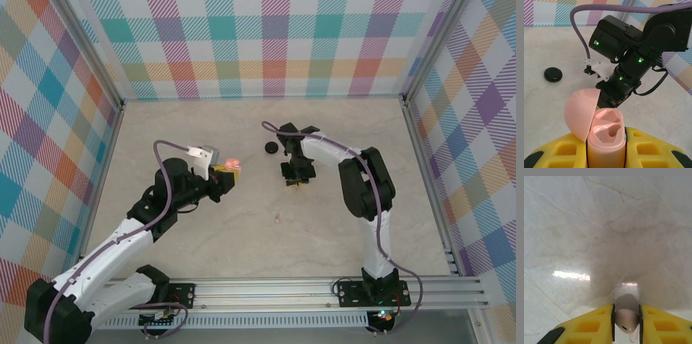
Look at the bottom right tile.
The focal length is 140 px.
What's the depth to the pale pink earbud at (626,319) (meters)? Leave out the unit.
0.086
